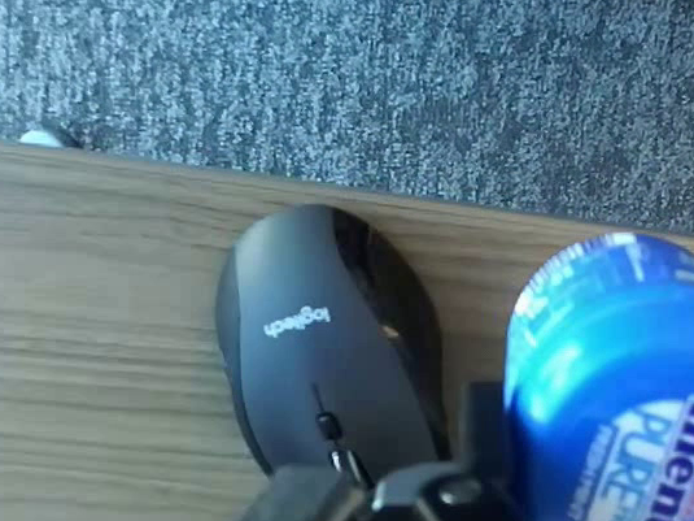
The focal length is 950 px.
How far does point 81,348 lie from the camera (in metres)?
0.337

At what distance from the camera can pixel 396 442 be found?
0.953 ft

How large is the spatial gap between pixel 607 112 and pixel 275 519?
96.3 centimetres

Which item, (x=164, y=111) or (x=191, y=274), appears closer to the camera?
(x=191, y=274)

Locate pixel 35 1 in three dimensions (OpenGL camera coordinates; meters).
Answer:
(-0.322, 0.271, -1.102)

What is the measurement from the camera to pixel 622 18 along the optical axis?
100.1 cm

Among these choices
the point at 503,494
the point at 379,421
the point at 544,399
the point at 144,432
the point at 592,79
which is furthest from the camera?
the point at 592,79

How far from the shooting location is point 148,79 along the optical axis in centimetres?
109.1

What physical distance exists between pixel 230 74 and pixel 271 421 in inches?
32.40

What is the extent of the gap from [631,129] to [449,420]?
0.769 meters

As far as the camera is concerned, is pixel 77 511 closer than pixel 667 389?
No

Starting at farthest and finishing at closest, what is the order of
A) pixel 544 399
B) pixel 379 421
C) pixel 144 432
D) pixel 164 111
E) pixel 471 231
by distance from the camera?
pixel 164 111, pixel 144 432, pixel 471 231, pixel 379 421, pixel 544 399

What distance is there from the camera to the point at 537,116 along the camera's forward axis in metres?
1.025

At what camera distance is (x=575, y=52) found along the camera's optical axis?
3.321ft

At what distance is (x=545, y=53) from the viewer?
3.338ft

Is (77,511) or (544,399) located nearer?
(544,399)

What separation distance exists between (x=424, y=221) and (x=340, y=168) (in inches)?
29.87

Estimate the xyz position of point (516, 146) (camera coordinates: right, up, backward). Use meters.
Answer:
(0.185, 0.125, -1.032)

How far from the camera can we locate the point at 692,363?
0.135m

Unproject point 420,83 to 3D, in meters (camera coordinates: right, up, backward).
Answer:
(0.082, 0.189, -1.043)

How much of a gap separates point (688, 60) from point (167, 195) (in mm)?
814

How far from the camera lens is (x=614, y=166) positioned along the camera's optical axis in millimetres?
1017

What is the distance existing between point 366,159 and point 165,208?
74.7 centimetres
